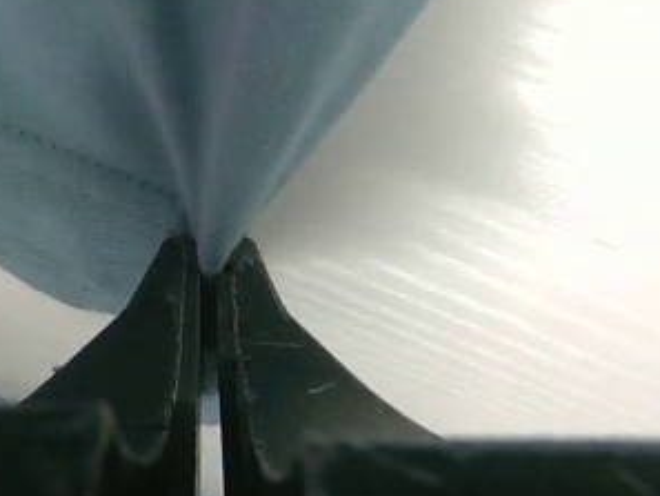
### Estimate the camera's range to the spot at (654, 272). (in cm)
14.2

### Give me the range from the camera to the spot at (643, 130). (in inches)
5.0

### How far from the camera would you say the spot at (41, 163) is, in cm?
14.4

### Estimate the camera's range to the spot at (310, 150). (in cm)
13.3

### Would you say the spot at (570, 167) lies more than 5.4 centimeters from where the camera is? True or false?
true

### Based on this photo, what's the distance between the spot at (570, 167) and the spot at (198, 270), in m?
0.056

